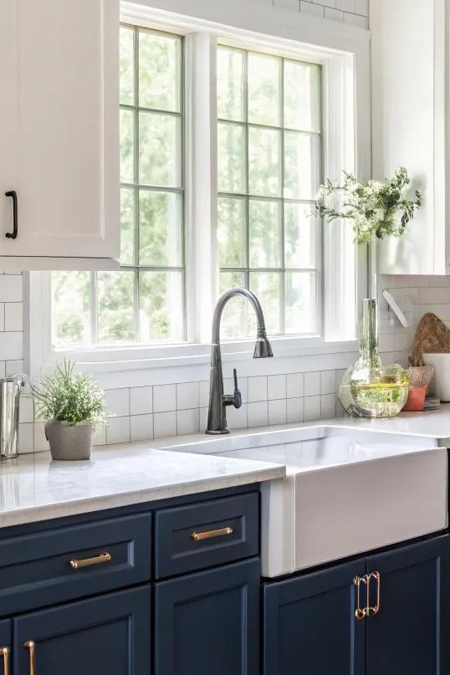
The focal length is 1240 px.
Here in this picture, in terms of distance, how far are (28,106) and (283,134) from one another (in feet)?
5.54

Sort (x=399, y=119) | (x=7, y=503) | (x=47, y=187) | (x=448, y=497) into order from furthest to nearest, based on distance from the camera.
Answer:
(x=399, y=119) > (x=448, y=497) > (x=47, y=187) > (x=7, y=503)

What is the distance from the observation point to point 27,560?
2.57m

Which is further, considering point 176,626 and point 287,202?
point 287,202

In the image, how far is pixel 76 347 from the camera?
3756 mm

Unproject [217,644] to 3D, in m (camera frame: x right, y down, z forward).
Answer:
(-0.02, 0.76, 3.05)

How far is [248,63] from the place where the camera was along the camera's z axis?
4359mm

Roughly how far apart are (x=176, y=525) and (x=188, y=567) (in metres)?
0.11

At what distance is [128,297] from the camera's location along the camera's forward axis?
13.0ft

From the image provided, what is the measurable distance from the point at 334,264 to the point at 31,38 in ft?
6.40

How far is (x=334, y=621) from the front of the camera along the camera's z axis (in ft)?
11.2

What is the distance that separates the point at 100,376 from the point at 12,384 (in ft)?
1.59

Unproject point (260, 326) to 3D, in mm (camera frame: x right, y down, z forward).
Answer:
(106, -32, 3679)

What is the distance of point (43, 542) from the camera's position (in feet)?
8.51

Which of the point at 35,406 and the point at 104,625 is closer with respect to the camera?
the point at 104,625

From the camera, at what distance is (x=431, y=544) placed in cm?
380

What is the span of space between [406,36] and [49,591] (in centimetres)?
282

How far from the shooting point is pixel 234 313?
14.1ft

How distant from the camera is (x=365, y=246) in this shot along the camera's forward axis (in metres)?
4.71

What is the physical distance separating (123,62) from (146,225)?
1.70 ft

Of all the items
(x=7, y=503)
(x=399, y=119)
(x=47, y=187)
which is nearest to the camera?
(x=7, y=503)

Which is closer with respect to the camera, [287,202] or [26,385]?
[26,385]

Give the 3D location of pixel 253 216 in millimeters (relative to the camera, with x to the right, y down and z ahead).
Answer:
(102, -431, 4402)
